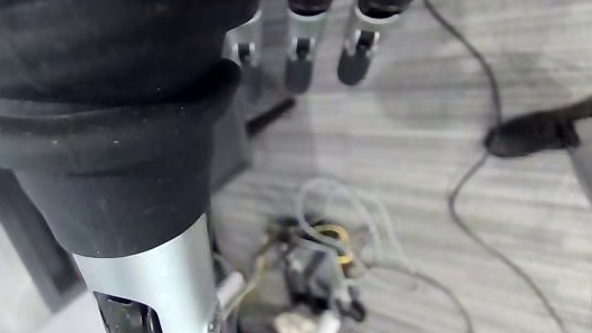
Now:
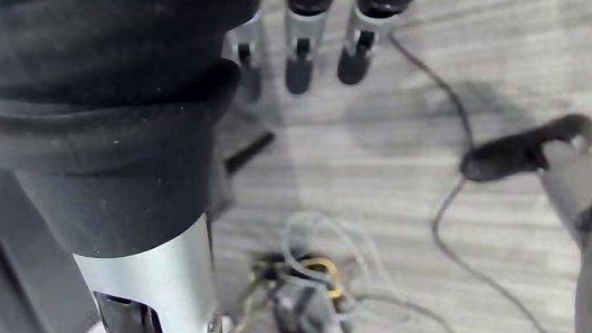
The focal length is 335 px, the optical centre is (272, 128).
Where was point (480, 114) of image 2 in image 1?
[513, 87]
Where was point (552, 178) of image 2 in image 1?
[582, 154]
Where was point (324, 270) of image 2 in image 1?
[336, 237]
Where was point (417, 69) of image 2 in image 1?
[451, 37]
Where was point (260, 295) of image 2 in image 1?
[272, 256]
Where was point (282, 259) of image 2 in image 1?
[295, 223]
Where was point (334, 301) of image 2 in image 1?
[343, 266]
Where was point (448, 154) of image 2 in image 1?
[474, 128]
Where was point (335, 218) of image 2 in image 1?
[351, 187]
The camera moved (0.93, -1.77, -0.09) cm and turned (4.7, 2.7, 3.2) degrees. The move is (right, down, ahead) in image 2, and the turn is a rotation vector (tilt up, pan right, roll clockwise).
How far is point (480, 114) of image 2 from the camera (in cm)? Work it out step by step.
In image 1: (513, 87)
Lens distortion: small
Corrected for the turn = (513, 87) rotated by (-4.7, -2.7, -3.2) degrees = (486, 103)
Parallax in y = 103 - 114 = -11 px
Pixels from centre = 103 - 128 = -25 px
Depth = (focal length * move down - pixels from centre * move ahead) / parallax = (335 * (-1.77) - (-25) * (-0.09)) / (-11) = (-592.95 - 2.25) / (-11) = -595.2 / (-11) = 54.1 cm
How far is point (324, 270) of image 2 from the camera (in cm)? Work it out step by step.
In image 1: (336, 237)
Lens distortion: small
Corrected for the turn = (336, 237) rotated by (-4.7, -2.7, -3.2) degrees = (328, 264)
Parallax in y = 264 - 270 = -6 px, too small to triangulate
Depth by eye ~ 80.5 cm
